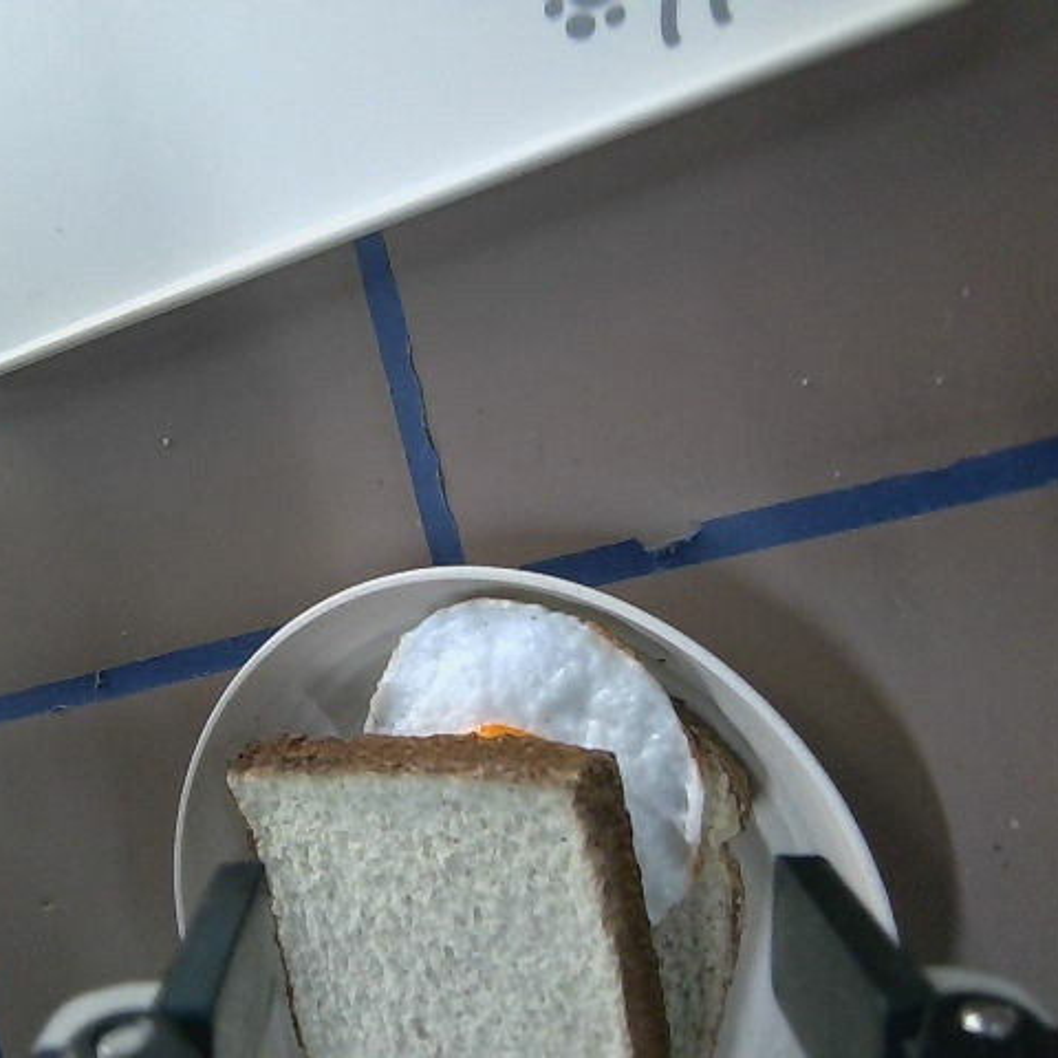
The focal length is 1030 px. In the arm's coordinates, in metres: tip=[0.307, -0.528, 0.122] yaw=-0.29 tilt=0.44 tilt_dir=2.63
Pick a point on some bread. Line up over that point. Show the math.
Bread: at (459, 882)
Going straight down, the gripper lands at: (655, 761)
Error right in the picture: about -0.044 m
Error up in the picture: about -0.029 m
Picture right, in the arm's axes = (cos(yaw), sin(yaw)) = (cos(-0.29), sin(-0.29)) = (0.958, -0.286)
Picture up, in the arm's axes = (-sin(yaw), cos(yaw)) = (0.286, 0.958)
Move = error right * picture right + error up * picture up = -0.044 * (0.958, -0.286) + (-0.029) * (0.286, 0.958) = (-0.050, -0.015) m
Goal = tip + move = (0.307, -0.528) + (-0.050, -0.015) = (0.257, -0.543) m
Length of the move = sqrt((-0.050)^2 + (-0.015)^2) = 0.052 m
Lined up before the move (within 0.02 m)? 0.052 >= 0.02, so no
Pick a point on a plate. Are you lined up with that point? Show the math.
Plate: at (307, 684)
Going straight down, the gripper lands at: (655, 761)
Error right in the picture: about -0.101 m
Error up in the picture: about 0.012 m
Picture right, in the arm's axes = (cos(yaw), sin(yaw)) = (cos(-0.29), sin(-0.29)) = (0.958, -0.286)
Picture up, in the arm's axes = (-sin(yaw), cos(yaw)) = (0.286, 0.958)
Move = error right * picture right + error up * picture up = -0.101 * (0.958, -0.286) + 0.012 * (0.286, 0.958) = (-0.093, 0.040) m
Goal = tip + move = (0.307, -0.528) + (-0.093, 0.040) = (0.214, -0.488) m
Length of the move = sqrt((-0.093)^2 + 0.040^2) = 0.101 m
Lined up (within 0.02 m)? 0.101 >= 0.02, so no
